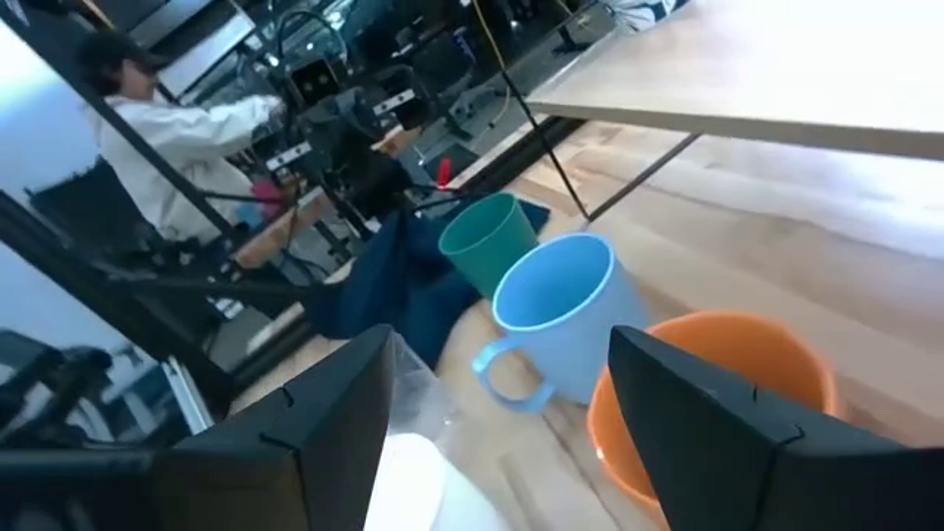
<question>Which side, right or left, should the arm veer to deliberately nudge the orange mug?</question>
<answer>right</answer>
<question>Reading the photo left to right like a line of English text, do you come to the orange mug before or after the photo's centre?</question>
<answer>after</answer>
